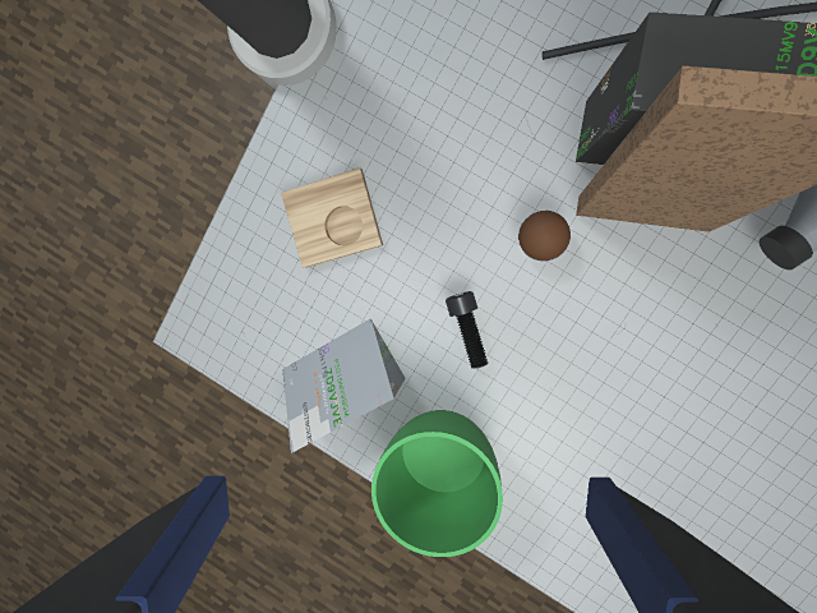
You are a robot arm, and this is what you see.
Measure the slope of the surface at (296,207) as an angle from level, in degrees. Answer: Approximately 0 degrees.
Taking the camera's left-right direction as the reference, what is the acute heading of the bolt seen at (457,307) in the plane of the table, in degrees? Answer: Approximately 73 degrees.
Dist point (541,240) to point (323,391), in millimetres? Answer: Approximately 217 millimetres.
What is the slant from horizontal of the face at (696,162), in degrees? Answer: Approximately 79 degrees.
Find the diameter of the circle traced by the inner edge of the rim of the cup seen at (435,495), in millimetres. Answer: Approximately 90 millimetres.
